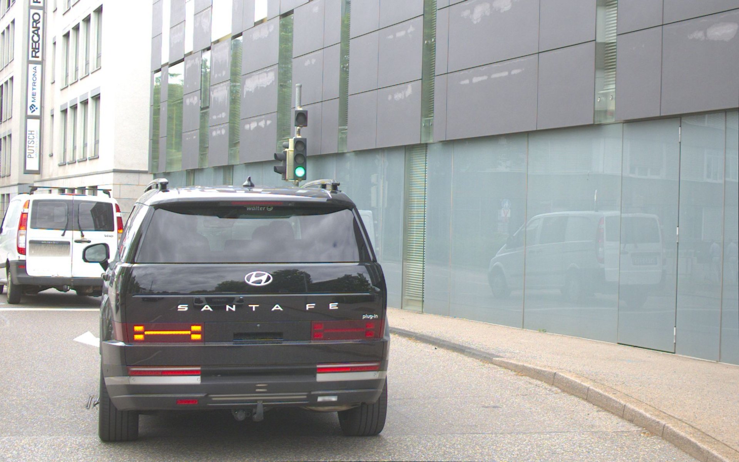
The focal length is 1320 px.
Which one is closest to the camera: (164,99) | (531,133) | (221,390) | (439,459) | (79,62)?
(221,390)

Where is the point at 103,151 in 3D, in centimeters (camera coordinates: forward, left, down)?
(5264, 1051, -296)

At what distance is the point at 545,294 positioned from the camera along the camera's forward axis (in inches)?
728

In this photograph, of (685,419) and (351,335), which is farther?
(685,419)

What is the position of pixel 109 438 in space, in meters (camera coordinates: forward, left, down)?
(8.26, 1.61, 1.32)

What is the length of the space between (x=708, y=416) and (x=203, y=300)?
4.08 meters

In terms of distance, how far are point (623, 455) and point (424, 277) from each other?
14.2 m

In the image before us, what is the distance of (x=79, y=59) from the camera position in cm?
6030

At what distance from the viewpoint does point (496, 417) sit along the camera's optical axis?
10192 millimetres

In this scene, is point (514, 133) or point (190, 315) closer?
point (190, 315)

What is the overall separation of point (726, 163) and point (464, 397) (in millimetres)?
5125

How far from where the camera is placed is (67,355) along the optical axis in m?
14.2

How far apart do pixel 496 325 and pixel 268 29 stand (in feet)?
45.4

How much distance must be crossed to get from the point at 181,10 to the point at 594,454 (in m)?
33.8

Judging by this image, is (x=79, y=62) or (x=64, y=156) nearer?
(x=79, y=62)

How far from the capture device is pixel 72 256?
21573 mm

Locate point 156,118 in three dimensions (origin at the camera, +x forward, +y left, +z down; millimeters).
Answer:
(48094, 7693, -3926)

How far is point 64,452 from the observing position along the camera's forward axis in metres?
8.43

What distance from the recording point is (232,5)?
3507 centimetres

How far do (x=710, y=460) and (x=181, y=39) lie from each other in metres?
33.2

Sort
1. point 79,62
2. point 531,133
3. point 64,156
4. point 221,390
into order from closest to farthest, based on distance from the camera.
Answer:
point 221,390
point 531,133
point 79,62
point 64,156

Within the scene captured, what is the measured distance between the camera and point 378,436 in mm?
8374

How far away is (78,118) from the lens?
60.3 meters
